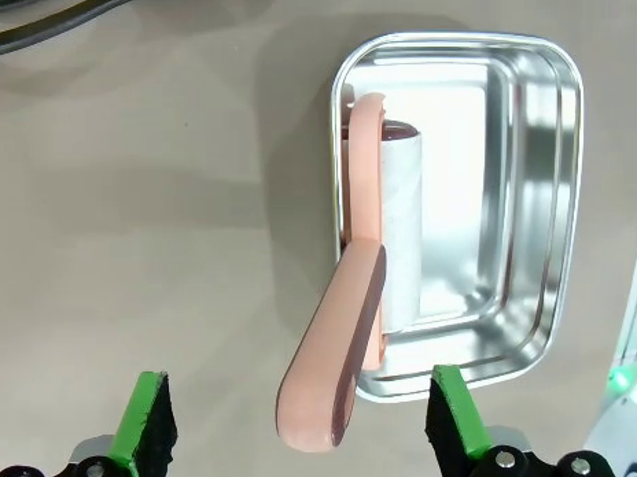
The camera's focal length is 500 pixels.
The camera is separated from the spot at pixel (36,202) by 0.243 m.
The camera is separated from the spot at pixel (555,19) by 0.254 m.
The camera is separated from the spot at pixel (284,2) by 0.231 m.
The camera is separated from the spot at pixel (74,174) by 0.242 m.
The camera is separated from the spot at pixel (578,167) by 0.224 m.
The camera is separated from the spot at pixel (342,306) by 0.160 m.
